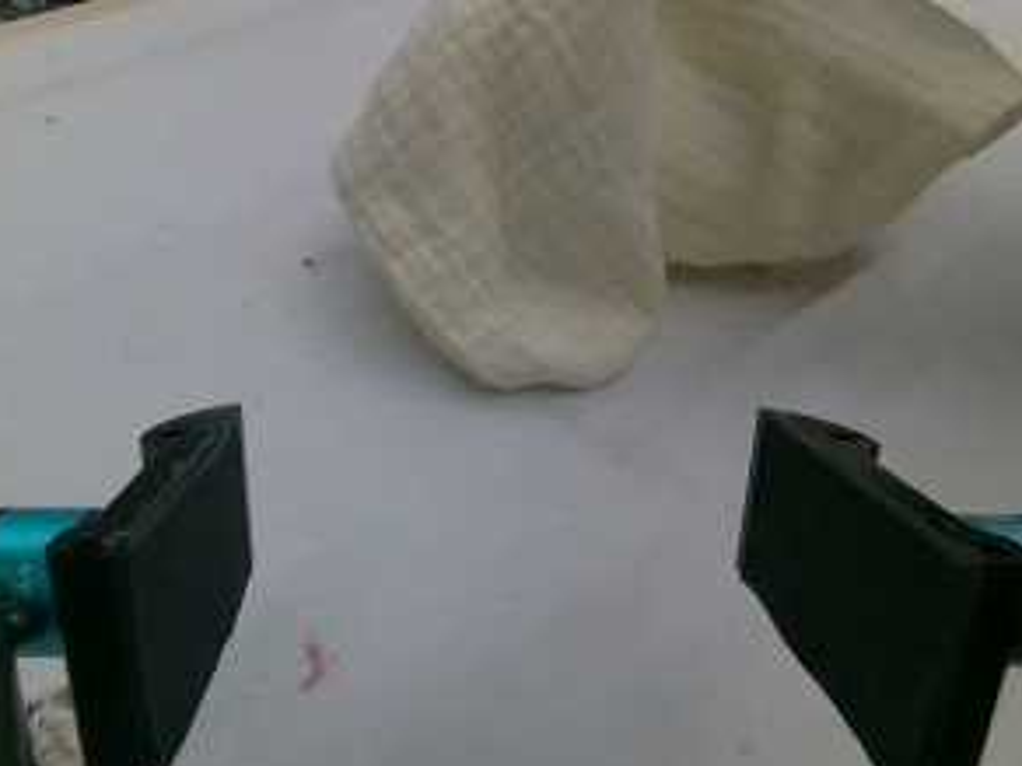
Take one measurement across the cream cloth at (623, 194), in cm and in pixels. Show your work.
Actual size: about 16.0 cm
Opposite edges: (341, 194), (918, 194)
Size in the image = 918 - 341 = 577 px
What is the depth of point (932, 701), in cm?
7.2
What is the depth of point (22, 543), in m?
0.08
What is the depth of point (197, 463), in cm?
8.8
